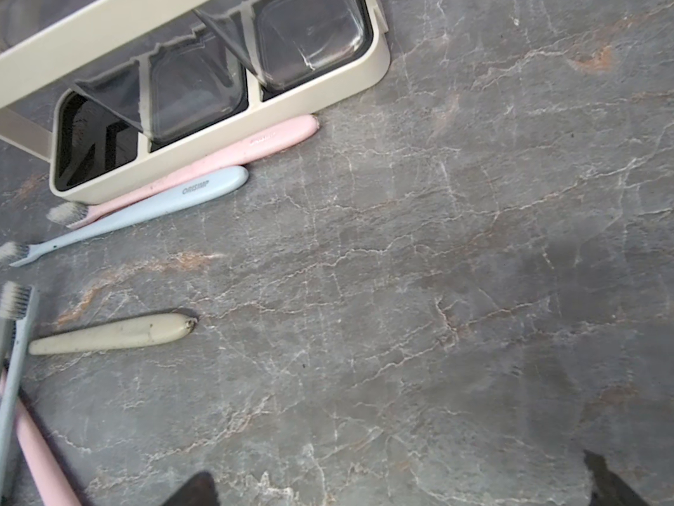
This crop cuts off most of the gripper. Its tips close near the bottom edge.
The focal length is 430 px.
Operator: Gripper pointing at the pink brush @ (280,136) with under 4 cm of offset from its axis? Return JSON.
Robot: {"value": false}
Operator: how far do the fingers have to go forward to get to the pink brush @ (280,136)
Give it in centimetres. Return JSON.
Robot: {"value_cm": 18.5}
